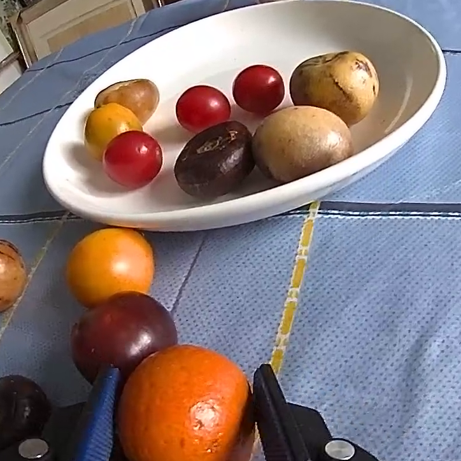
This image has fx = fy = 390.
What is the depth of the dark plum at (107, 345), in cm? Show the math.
Real size ≈ 3.9 cm
Edge pixels: (76, 368), (162, 305)
Size in pixels = √((162 - 76)² + (368 - 305)²) = 107 px
Depth = focal length · real size / size in pixels = 390 · 3.9 / 107 = 14.2 cm
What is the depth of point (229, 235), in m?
0.18
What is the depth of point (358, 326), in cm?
13.3
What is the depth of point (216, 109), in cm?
20.9
